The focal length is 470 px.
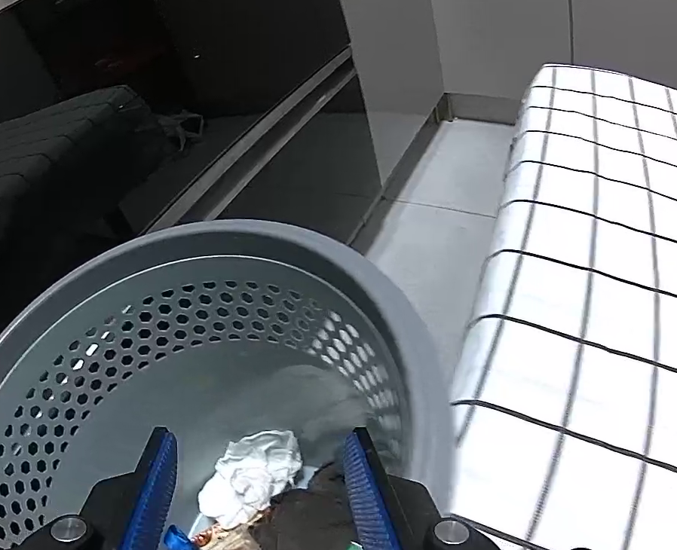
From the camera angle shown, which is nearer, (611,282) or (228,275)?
(611,282)

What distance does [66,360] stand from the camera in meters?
0.258

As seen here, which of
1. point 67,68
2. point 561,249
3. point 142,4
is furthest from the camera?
point 142,4

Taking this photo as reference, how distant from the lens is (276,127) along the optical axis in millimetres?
560

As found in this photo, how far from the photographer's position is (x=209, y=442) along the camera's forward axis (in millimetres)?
362

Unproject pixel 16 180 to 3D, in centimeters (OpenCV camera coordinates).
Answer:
(-23.1, -7.9, 27.6)

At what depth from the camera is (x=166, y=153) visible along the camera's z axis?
40.7 cm

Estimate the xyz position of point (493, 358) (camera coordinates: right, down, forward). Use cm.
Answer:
(6.7, 3.3, 18.8)

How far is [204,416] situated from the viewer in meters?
0.343

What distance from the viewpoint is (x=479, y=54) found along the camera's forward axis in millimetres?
1060

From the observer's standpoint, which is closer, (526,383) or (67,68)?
(526,383)

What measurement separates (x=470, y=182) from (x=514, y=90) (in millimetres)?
325

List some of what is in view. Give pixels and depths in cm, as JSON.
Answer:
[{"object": "dark wad", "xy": [310, 523], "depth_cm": 32.6}, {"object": "checked tablecloth", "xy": [634, 273], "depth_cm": 20.8}, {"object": "grey perforated bin", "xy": [220, 233], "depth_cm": 25.1}, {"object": "crumpled white tissue", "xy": [252, 469], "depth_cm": 36.4}]

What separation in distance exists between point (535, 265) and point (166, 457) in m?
0.196

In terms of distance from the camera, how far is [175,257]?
0.264 meters

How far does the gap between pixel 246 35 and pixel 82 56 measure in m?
0.218

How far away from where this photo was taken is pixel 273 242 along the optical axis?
23.6cm

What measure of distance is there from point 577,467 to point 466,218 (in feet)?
2.710
